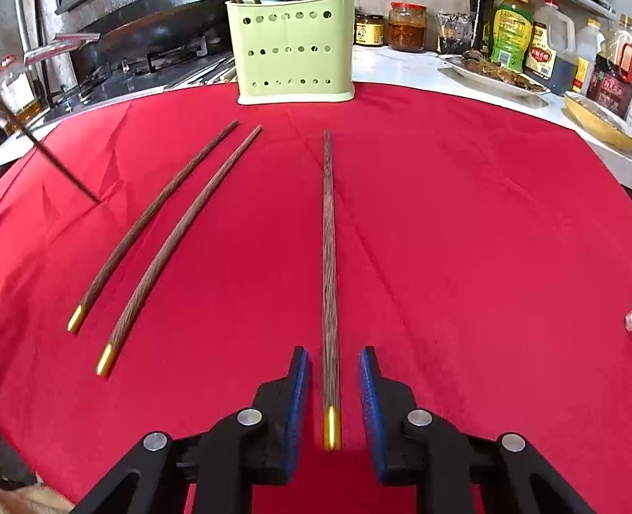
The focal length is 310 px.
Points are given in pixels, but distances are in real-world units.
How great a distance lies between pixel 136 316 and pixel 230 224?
3.24 inches

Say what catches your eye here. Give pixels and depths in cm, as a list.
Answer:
- chopstick (328, 260): 16.7 cm

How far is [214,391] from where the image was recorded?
12.3 cm

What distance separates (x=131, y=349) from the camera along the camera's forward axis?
137mm

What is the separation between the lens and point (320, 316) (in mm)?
146

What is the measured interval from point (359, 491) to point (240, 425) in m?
0.062

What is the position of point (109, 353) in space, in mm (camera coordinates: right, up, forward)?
(-107, -47, 129)

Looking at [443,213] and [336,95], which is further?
[336,95]

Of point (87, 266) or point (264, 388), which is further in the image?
point (87, 266)

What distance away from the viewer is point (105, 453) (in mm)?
99

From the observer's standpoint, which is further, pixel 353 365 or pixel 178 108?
pixel 178 108

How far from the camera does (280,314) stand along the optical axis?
14.8 cm

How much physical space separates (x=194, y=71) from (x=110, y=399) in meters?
0.627

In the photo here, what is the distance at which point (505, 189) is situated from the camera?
0.698 ft

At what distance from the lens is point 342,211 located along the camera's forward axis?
196 millimetres

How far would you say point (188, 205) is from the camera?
210mm

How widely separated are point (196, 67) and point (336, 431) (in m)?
0.704

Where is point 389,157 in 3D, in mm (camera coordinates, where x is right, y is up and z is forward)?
(59, 82, 240)
